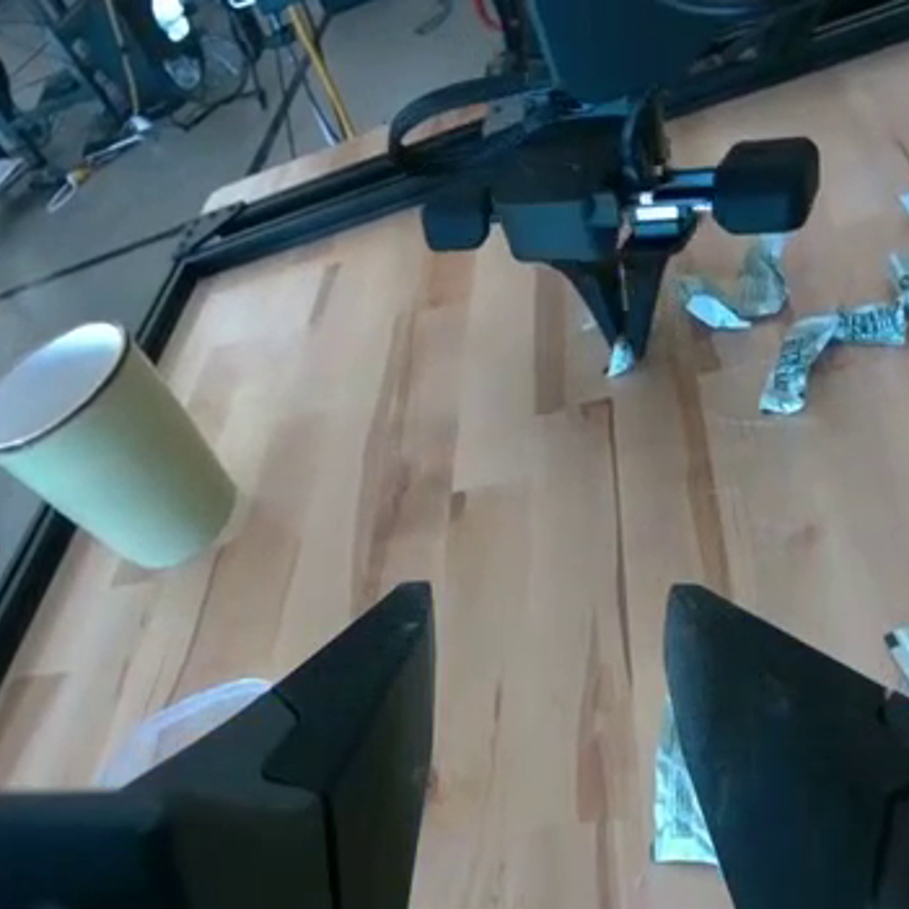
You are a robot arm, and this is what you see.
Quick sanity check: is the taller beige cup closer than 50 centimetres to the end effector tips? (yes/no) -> Yes.
